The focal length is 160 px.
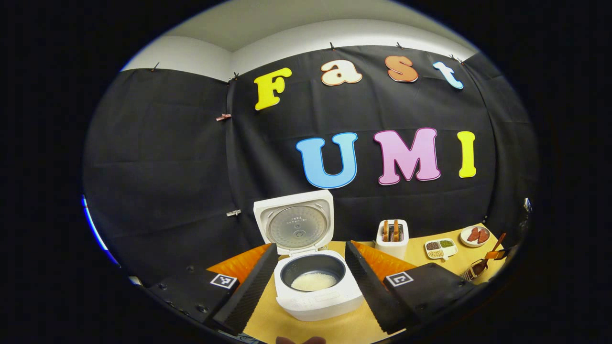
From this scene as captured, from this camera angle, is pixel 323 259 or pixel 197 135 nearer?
pixel 323 259

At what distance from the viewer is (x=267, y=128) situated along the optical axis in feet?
2.84

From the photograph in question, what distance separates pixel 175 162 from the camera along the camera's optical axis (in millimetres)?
613

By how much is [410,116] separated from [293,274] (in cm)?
95.3

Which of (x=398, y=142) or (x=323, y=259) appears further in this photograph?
(x=398, y=142)

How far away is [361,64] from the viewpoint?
25.04 inches

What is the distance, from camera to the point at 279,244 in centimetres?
45.8

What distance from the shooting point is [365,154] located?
72.1 centimetres

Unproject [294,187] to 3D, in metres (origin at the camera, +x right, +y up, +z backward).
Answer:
(-0.070, -0.080, -0.865)

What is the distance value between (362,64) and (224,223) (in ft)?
4.63

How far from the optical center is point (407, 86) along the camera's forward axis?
0.57 m

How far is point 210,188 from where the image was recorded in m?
0.80

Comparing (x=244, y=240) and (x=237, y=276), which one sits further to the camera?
(x=244, y=240)

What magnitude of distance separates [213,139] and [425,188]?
4.208 feet

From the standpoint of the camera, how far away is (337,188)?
30.97 inches

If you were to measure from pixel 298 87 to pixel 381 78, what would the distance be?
0.49m

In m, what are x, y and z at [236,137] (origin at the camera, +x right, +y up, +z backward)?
(-0.475, 0.283, -0.932)
